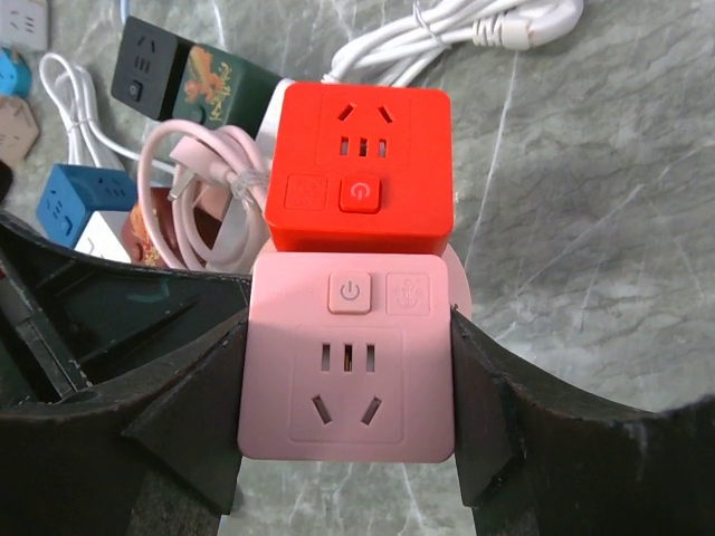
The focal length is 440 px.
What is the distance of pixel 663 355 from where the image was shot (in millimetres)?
242

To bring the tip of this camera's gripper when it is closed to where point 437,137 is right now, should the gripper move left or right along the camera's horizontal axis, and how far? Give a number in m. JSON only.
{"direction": "right", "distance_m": 0.028}

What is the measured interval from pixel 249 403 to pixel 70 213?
31.6cm

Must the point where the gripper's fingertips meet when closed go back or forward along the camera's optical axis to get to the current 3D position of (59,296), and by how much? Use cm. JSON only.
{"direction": "forward", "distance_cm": 2.7}

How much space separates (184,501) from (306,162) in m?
0.095

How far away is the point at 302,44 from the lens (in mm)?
344

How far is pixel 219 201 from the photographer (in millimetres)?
278

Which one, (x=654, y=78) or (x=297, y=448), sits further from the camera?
(x=654, y=78)

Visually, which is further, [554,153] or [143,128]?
[143,128]

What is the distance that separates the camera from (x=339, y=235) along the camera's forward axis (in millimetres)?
130

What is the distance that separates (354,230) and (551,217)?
180mm

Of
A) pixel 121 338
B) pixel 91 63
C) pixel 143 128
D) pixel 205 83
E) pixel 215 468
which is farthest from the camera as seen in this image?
pixel 91 63

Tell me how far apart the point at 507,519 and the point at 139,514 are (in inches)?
2.58

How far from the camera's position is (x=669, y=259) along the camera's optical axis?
0.237 metres

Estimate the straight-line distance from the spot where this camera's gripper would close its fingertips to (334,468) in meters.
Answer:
0.251

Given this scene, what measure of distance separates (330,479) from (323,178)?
0.300 m

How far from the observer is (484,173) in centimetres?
28.3

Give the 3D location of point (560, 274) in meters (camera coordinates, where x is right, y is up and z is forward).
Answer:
(0.118, -0.005, 0.264)

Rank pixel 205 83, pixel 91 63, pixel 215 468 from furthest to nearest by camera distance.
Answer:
pixel 91 63, pixel 205 83, pixel 215 468

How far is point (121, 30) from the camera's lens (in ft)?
1.474

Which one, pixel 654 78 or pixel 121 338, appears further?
pixel 654 78

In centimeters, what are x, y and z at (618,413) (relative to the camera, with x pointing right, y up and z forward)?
(3.6, -2.1, 6.2)

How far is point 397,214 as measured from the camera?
0.130 meters

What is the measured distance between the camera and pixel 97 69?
0.472 meters

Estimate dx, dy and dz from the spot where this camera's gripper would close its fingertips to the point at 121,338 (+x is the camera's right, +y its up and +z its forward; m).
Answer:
(-0.091, -0.010, 0.022)

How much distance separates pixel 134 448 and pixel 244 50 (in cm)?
37.5

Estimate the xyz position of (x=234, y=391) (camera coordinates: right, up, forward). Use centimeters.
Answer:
(-3.6, -3.4, 12.0)
